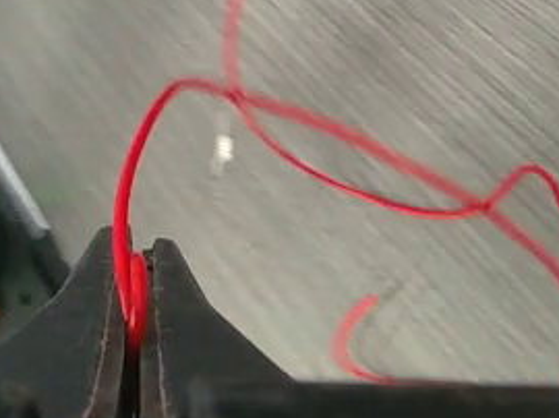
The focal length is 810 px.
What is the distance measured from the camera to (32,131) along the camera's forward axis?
1.194 feet

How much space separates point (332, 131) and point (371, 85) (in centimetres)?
2.0

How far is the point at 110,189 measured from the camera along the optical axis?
333 mm

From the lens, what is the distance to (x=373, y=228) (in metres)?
0.260

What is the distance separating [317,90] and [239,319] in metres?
0.087

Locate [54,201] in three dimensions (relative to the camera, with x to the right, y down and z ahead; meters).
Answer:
(-0.101, -0.003, 0.356)

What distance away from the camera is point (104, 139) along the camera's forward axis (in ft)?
1.091

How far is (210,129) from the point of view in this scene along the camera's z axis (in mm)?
298

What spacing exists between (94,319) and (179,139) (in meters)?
0.213

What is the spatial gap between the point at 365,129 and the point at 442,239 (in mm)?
41

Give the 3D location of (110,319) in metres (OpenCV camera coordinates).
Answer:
(-0.021, 0.014, 0.100)

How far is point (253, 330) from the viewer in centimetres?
29.1

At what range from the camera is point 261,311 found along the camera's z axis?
28.9 cm

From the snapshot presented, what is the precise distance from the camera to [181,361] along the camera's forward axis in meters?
0.087

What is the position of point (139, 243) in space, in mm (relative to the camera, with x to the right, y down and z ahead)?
(-57, 14, 324)

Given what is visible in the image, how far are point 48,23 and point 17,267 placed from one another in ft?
0.369

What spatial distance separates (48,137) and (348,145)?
0.514ft

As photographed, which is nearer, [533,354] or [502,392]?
[502,392]

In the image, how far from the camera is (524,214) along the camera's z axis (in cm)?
23.3
